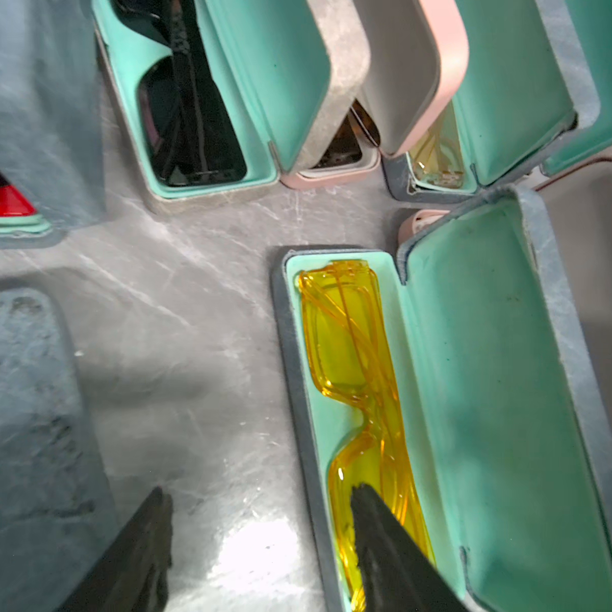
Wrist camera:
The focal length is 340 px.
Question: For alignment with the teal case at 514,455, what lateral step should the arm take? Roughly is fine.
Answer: 4 inches right.

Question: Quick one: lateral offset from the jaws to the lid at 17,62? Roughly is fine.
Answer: 2 inches left or so.

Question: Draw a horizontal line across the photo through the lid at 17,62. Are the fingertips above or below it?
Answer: In the photo, the fingertips are below the lid at 17,62.

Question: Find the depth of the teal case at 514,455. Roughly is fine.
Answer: About 6 inches from the camera.

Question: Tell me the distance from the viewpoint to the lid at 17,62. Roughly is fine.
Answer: Roughly 3 inches.

